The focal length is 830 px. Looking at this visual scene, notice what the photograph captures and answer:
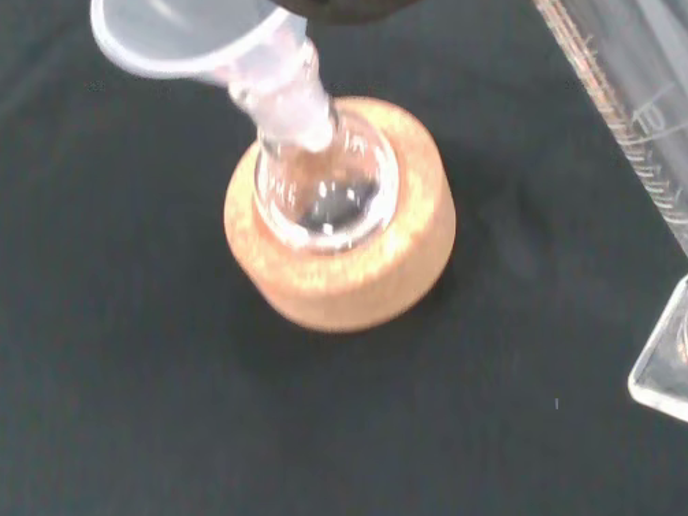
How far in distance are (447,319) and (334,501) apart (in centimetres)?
7.2

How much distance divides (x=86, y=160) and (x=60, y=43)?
0.081 meters

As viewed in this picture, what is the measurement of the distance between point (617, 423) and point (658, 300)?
0.145ft

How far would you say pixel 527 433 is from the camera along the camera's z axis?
0.859ft

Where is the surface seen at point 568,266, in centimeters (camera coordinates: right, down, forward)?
(7.7, 0.3, 28.6)

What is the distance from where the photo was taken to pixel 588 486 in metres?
0.249

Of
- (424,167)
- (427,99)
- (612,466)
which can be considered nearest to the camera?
(612,466)

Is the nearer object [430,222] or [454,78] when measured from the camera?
[430,222]

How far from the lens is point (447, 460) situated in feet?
0.866

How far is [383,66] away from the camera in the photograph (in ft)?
1.164

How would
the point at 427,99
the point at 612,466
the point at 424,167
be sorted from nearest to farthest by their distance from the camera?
the point at 612,466 → the point at 424,167 → the point at 427,99

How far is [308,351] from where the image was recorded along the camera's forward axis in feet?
0.975

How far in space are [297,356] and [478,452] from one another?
0.073 meters

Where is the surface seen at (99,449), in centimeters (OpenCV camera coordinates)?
(-8.8, 6.9, 30.0)

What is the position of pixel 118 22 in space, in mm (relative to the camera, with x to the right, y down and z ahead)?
(-58, -60, 218)

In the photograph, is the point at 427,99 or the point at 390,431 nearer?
the point at 390,431

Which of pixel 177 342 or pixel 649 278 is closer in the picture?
pixel 649 278

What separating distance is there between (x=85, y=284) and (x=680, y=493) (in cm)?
23.2

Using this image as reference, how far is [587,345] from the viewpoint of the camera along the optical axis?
271 millimetres

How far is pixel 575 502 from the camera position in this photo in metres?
0.247

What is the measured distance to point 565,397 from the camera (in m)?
0.264

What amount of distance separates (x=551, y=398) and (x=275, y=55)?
13.7cm

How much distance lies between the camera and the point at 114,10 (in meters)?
0.220
